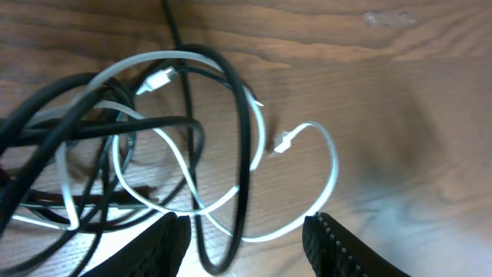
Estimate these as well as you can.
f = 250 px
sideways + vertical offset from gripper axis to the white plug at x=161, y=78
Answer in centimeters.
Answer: 6.0 to the left and 3.4 up
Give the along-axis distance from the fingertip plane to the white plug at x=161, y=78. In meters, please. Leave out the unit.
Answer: 0.105
